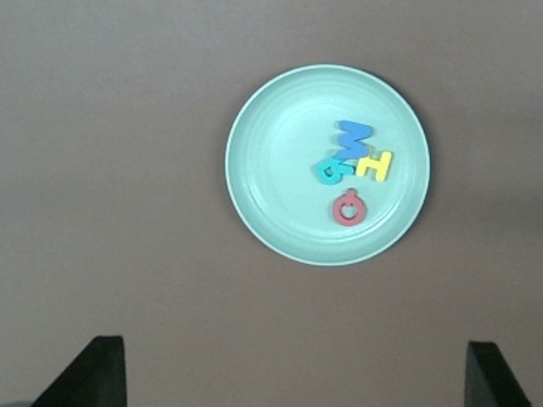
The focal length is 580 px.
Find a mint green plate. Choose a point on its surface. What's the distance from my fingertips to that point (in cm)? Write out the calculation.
Where the fingertips would meet: at (296, 370), depth ≈ 16.4 cm
Mint green plate: at (287, 130), depth ≈ 58.1 cm
Forward = object depth - fingertip depth = 58.1 - 16.4 = 41.7 cm
Right of the fingertips ≈ -3.5 cm
Down from the fingertips ≈ -8.4 cm
Total distance = √(forward² + right² + down²) = √(41.7² + (-3.5)² + (-8.4)²) = 42.7 cm
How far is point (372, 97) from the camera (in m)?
0.566
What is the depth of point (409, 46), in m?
0.564
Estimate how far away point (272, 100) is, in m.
0.571
